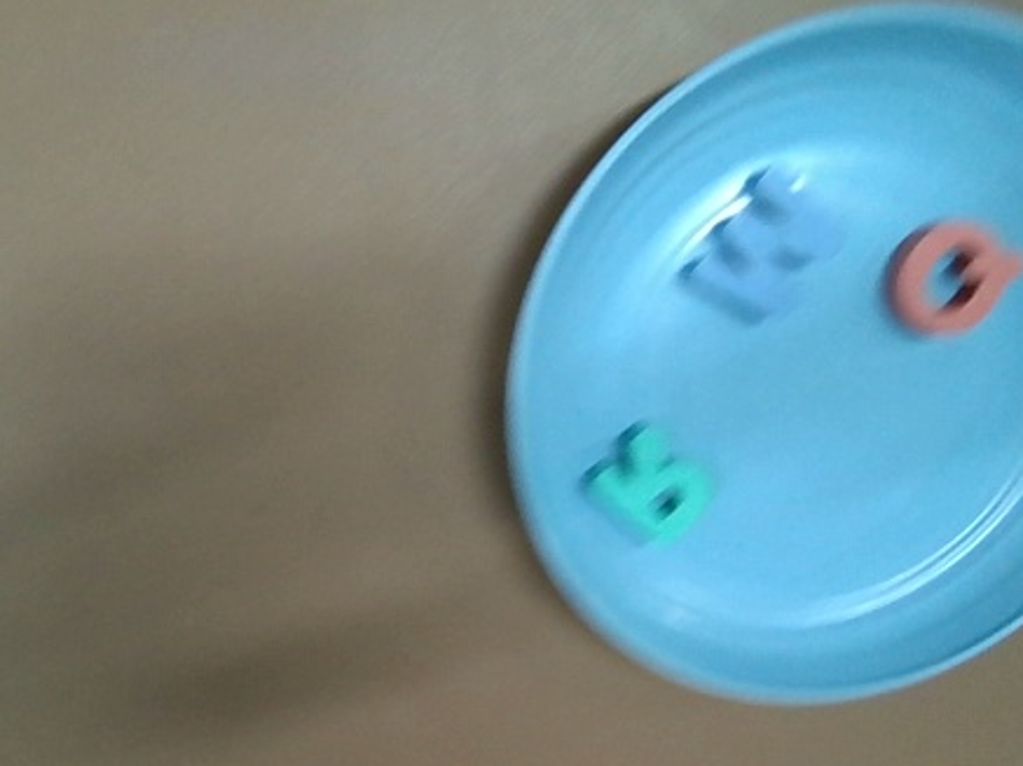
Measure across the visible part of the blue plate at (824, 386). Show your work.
True size ≈ 19.7 cm
Endpoints: (824, 15), (824, 701)
Size in the image = 701 - 15 = 686 px
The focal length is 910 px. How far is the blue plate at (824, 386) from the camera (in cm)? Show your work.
Depth = focal length × true size / size in the image = 910 × 19.7 / 686 = 26.1 cm
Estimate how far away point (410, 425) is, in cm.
27.7
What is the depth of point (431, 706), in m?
0.306
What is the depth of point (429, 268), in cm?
26.4
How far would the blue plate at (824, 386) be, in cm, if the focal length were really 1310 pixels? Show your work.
Depth = focal length × true size / size in the image = 1310 × 19.7 / 686 = 37.6 cm
